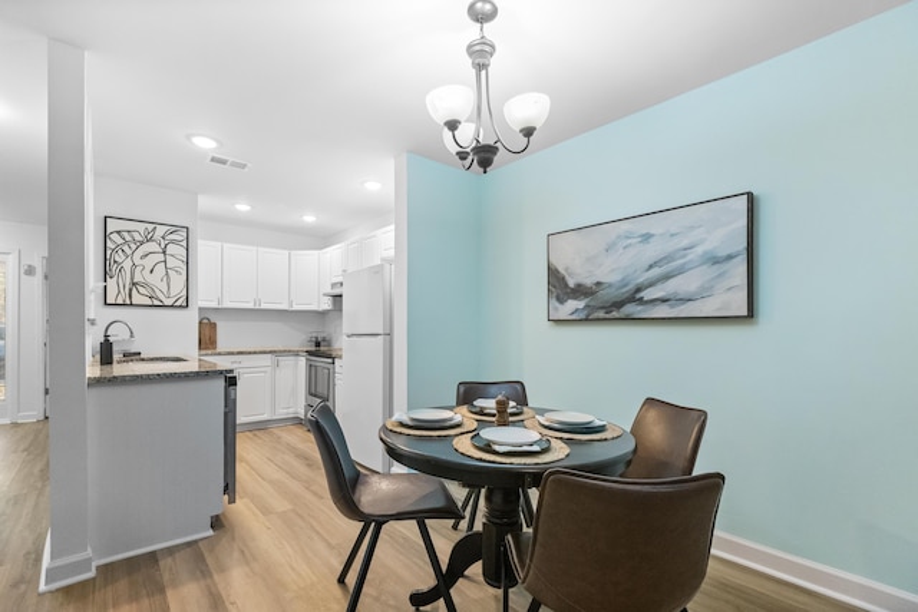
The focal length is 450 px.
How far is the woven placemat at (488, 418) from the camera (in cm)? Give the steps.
Endpoints: (454, 410), (535, 414)
Physical span ~ 36.6 cm
Span in the image = sqrt((535 - 454)**2 + (414 - 410)**2) = 81 px
Depth = focal length * physical span / span in the image = 450 * 36.6 / 81 = 203.3 cm
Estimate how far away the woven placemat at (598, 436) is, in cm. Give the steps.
Endpoints: (524, 425), (623, 433)
Physical span ~ 37.0 cm
Span in the image = sqrt((623 - 524)**2 + (433 - 425)**2) = 99 px
Depth = focal length * physical span / span in the image = 450 * 37.0 / 99 = 168.2 cm
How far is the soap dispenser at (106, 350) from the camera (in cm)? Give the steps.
Endpoints: (105, 335), (105, 365)
Physical span ~ 19.1 cm
Span in the image = 365 - 335 = 30 px
Depth = focal length * physical span / span in the image = 450 * 19.1 / 30 = 286.5 cm
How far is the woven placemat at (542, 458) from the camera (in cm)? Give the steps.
Endpoints: (452, 445), (569, 453)
Physical span ~ 36.3 cm
Span in the image = sqrt((569 - 452)**2 + (453 - 445)**2) = 117 px
Depth = focal length * physical span / span in the image = 450 * 36.3 / 117 = 139.6 cm
